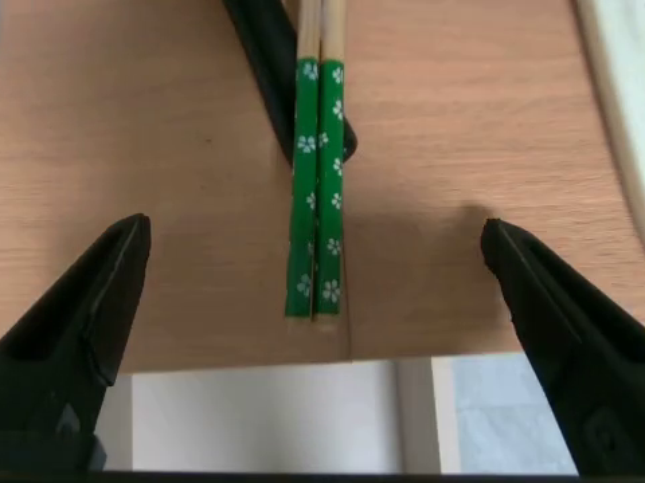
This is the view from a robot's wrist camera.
Quick check: how far is the chopsticks at 317,201 from pixel 290,57?

5.0 centimetres

Quick check: how far is pixel 559,368 from pixel 609,354?

1.4 centimetres

Quick check: how far is pixel 234,67 from pixel 503,340?

12.8 centimetres

Quick check: how far is pixel 606,262 from pixel 363,447?

42.6 centimetres

How far back from pixel 609,354 is the chopsticks at 317,201 along the optical axis?

5.2 centimetres

Find the distance between pixel 606,262 and the camera.

15.0 centimetres

